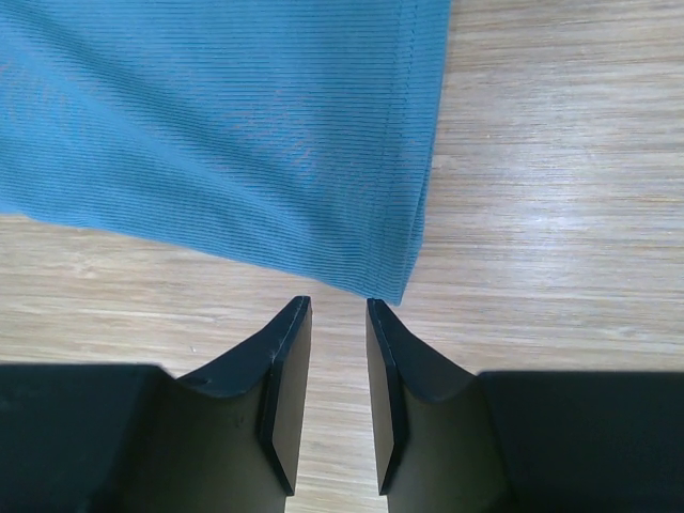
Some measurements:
### Does the teal cloth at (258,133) lie on the left-hand or right-hand side of the gripper? Tell me briefly.
Left, judging by the image.

### Looking down the gripper's axis, how far ahead of the tips is the teal cloth, in inches? Tell me briefly.
2.3 inches.

